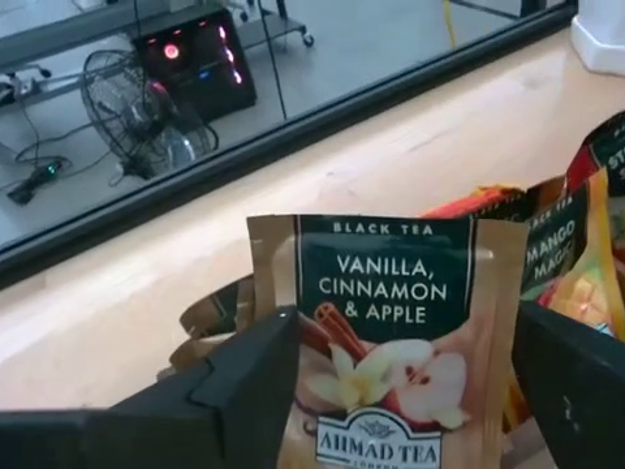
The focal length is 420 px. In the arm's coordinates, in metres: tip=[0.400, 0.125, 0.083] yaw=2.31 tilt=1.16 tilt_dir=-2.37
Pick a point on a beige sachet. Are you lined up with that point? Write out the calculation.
Beige sachet: at (387, 341)
Going straight down, the gripper lands at: (400, 312)
Error right in the picture ≈ -0.004 m
Error up in the picture ≈ -0.013 m
Picture right, in the arm's axes = (cos(yaw), sin(yaw)) = (cos(2.31), sin(2.31)) = (-0.674, 0.739)
Picture up, in the arm's axes = (-sin(yaw), cos(yaw)) = (-0.739, -0.674)
Move = error right × picture right + error up × picture up = -0.004 × (-0.674, 0.739) + (-0.013) × (-0.739, -0.674) = (0.012, 0.006) m
Goal = tip + move = (0.400, 0.125) + (0.012, 0.006) = (0.412, 0.131) m
Length of the move = √(0.012² + 0.006²) = 0.013 m
Lined up (within 0.02 m)? 0.013 < 0.02, so yes
